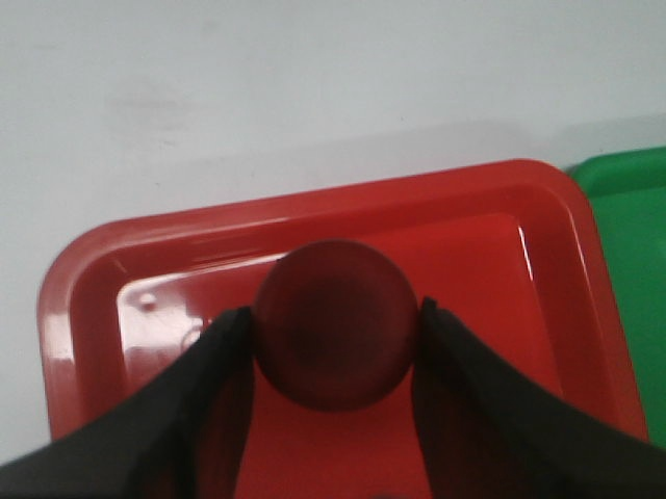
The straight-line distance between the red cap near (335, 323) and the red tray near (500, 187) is 7.1 inches.
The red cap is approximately 1.4 inches in width.
